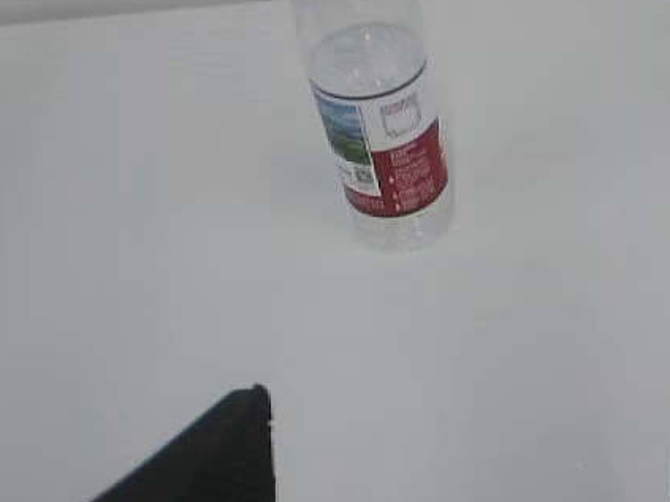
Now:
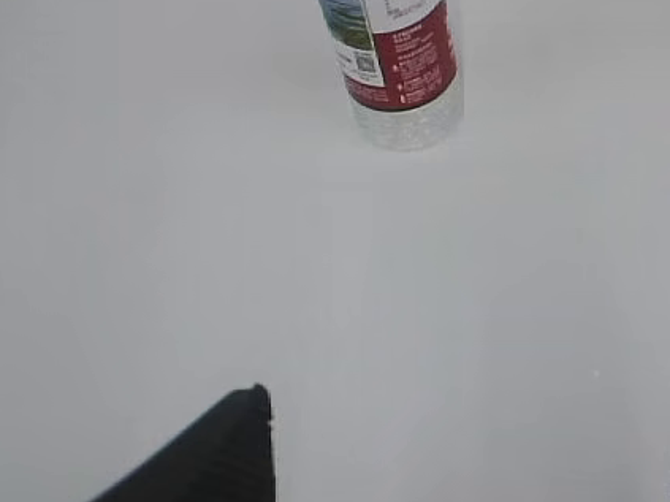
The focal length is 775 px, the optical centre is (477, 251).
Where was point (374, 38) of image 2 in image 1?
[372, 155]
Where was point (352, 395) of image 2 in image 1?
[348, 490]
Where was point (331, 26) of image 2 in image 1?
[333, 144]
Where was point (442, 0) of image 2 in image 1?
[435, 122]
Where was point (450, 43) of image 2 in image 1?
[442, 157]
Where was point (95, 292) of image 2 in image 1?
[103, 390]
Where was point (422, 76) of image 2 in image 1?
[415, 187]
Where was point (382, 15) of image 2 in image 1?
[380, 135]
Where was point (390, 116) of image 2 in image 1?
[386, 221]
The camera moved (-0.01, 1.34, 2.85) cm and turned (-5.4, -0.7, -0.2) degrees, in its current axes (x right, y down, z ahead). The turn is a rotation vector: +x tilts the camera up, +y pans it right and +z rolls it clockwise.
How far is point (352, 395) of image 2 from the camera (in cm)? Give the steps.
Same point in image 1: (348, 490)
Lens distortion: small
With the camera's turn undone = (348, 490) rotated by (5.4, 0.7, 0.2) degrees = (360, 411)
Disparity in y = 411 - 395 = 16 px
Pixels from centre = 411 - 251 = 160 px
Depth = (focal length * move down - pixels from centre * move ahead) / disparity = (775 * 1.34 - 160 * 2.85) / 16 = (1038.5 - 456) / 16 = 582.5 / 16 = 36.4 cm
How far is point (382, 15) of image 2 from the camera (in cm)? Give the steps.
Same point in image 1: (380, 135)
Lens distortion: small
With the camera's turn undone = (380, 135) rotated by (5.4, 0.7, 0.2) degrees = (388, 59)
Disparity in y = 59 - 15 = 44 px
Pixels from centre = 59 - 251 = -192 px
Depth = (focal length * move down - pixels from centre * move ahead) / disparity = (775 * 1.34 - (-192) * 2.85) / 44 = (1038.5 - (-547.2)) / 44 = 1585.7 / 44 = 36.0 cm
